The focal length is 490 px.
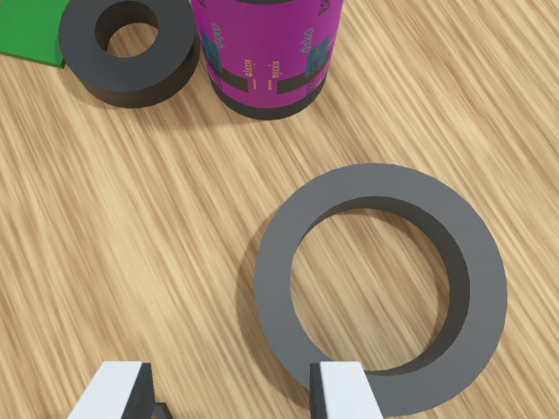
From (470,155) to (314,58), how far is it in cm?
9.8

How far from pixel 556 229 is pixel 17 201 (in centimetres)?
26.4

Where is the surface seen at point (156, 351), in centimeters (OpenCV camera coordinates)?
(-5.7, 6.6, 22.5)

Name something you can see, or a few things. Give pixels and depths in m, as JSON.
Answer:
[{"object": "tile", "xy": [27, 30], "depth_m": 0.256}]

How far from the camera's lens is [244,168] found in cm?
24.6

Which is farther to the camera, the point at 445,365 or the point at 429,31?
the point at 429,31

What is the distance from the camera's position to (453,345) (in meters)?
0.205

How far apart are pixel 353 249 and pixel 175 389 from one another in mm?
105

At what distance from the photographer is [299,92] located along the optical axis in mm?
229

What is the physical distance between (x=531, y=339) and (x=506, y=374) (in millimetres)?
20

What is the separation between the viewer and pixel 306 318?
0.754 feet

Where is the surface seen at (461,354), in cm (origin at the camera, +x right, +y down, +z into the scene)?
(7.4, 6.0, 20.4)

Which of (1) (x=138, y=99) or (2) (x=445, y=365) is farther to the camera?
(1) (x=138, y=99)

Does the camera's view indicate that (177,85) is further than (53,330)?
Yes

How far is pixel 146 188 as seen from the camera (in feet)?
0.794

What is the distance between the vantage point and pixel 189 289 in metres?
0.231

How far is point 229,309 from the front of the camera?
0.230m

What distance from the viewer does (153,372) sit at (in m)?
0.223
